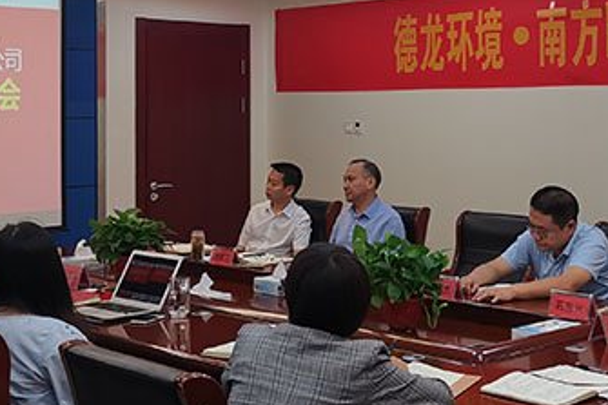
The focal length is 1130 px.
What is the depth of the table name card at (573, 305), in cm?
458.9
